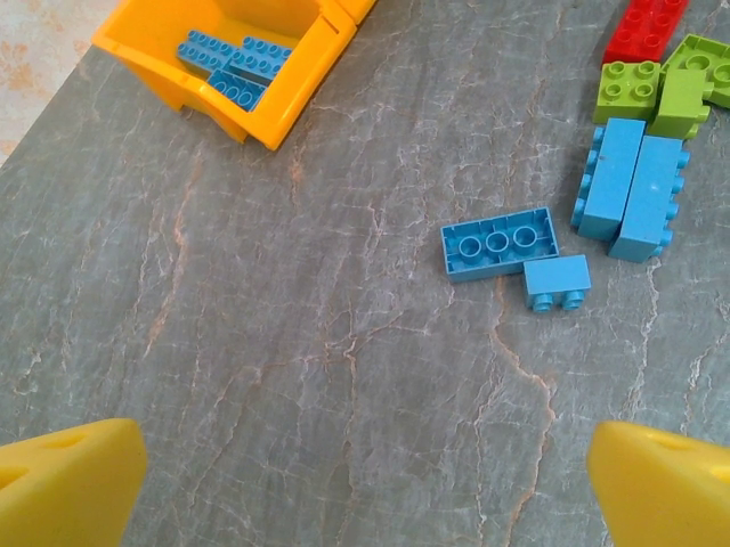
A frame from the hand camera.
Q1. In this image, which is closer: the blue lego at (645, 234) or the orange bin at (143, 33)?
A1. The blue lego

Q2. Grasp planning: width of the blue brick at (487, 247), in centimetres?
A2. Approx. 3.5 centimetres

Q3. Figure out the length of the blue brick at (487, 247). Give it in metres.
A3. Approx. 0.064 metres

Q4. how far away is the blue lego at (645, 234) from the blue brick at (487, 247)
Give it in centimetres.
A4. Approx. 8.1 centimetres

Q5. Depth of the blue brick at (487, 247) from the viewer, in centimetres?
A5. Approx. 26.8 centimetres

